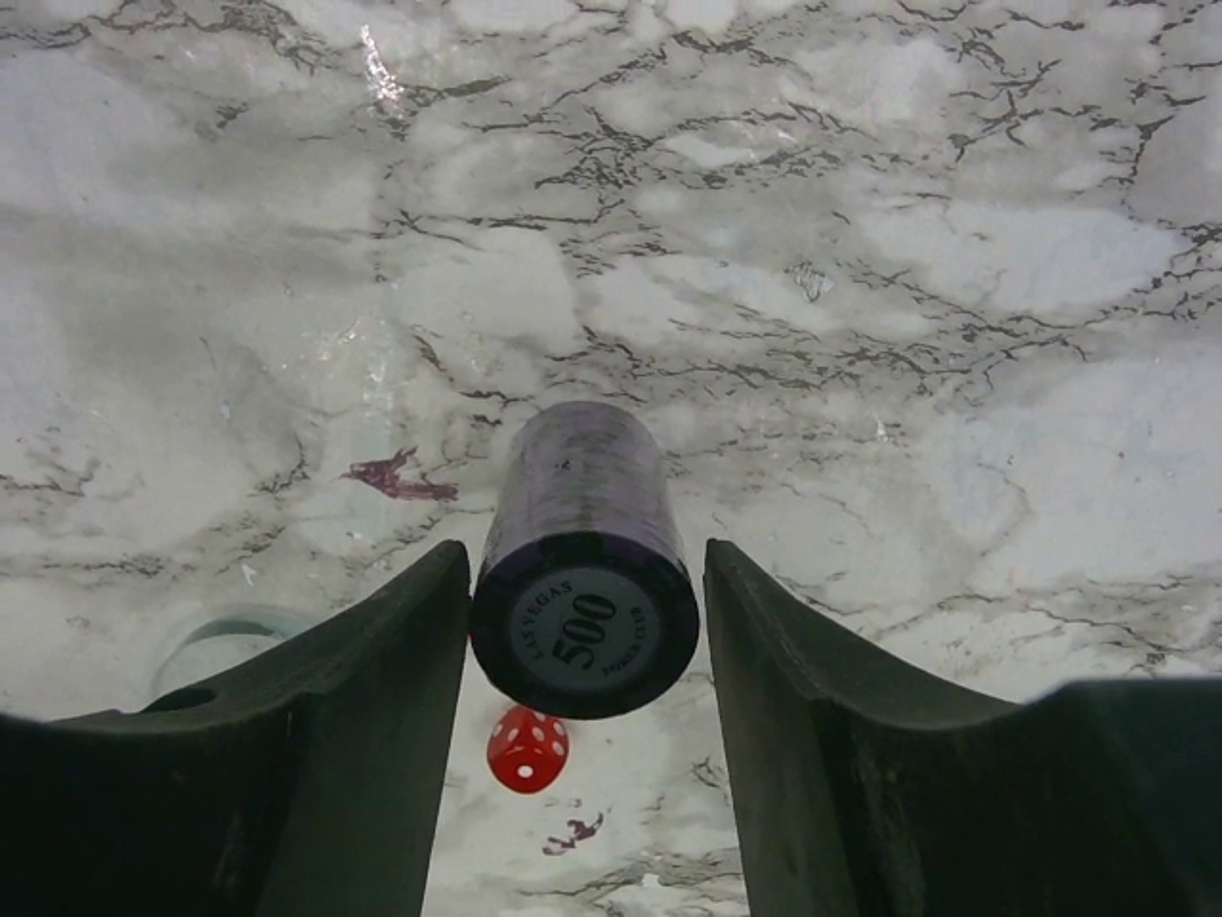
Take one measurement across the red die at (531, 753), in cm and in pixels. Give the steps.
True span ≈ 2.2 cm
Edge pixels: (490, 735), (562, 767)
Span in pixels = √((562 - 490)² + (767 - 735)²) = 79 px
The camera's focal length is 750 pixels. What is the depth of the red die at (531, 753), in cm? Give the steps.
Depth = focal length · true span / span in pixels = 750 · 2.2 / 79 = 20.9 cm
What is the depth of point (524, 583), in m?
0.13
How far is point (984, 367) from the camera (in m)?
0.18
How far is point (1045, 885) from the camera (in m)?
0.04
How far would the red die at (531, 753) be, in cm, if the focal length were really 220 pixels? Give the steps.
Depth = focal length · true span / span in pixels = 220 · 2.2 / 79 = 6.1 cm
